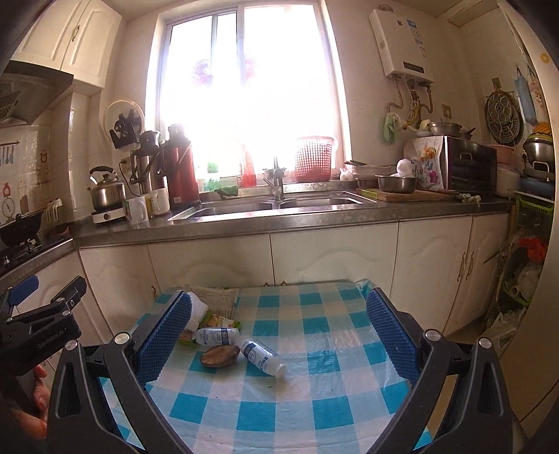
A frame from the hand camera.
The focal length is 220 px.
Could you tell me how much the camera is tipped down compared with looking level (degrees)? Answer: 13°
